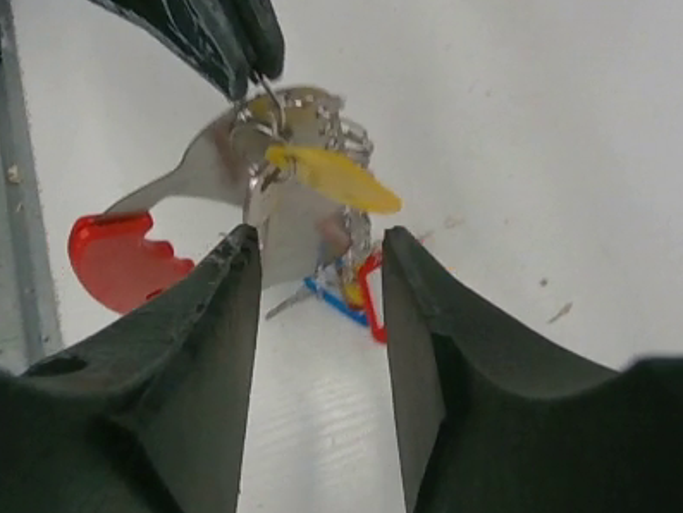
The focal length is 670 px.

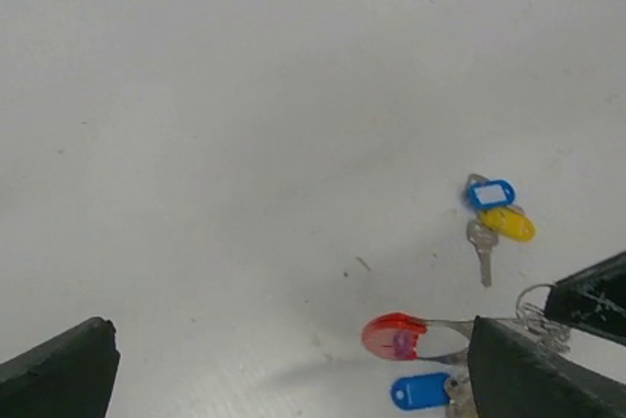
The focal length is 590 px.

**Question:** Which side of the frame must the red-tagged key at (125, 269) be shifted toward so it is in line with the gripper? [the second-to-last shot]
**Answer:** right

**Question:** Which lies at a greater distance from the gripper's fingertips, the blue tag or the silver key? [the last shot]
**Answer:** the silver key

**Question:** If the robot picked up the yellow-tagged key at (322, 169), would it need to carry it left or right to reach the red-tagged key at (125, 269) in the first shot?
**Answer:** left

